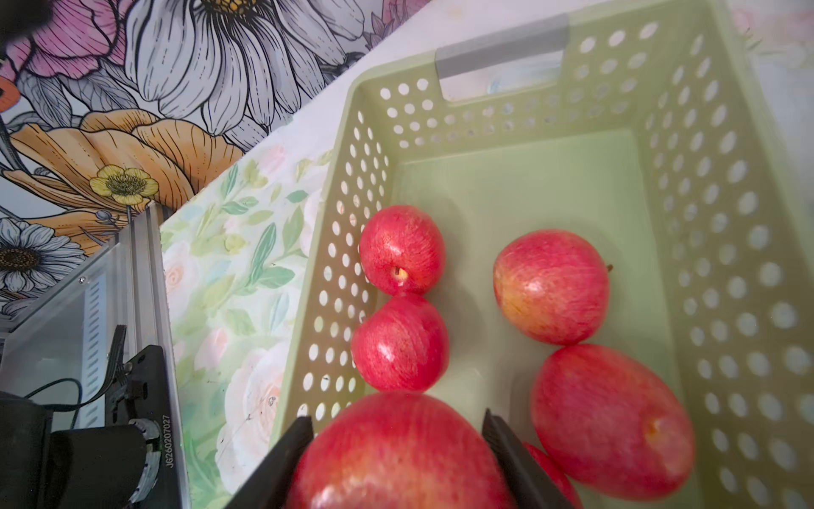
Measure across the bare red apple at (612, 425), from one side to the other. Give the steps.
True size ≈ 5.5 cm
Edge pixels: (582, 482), (644, 366)
Size in pixels = sqrt((644 - 582)^2 + (482 - 366)^2) = 132 px
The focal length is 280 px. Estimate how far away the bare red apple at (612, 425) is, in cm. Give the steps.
Distance = focal length * true size / size in pixels = 280 * 5.5 / 132 = 11.7 cm
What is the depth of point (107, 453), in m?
0.226
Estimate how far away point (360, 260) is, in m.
0.216
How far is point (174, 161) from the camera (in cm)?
37.9
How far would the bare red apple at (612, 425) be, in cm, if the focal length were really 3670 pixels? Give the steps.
Distance = focal length * true size / size in pixels = 3670 * 5.5 / 132 = 152.9 cm
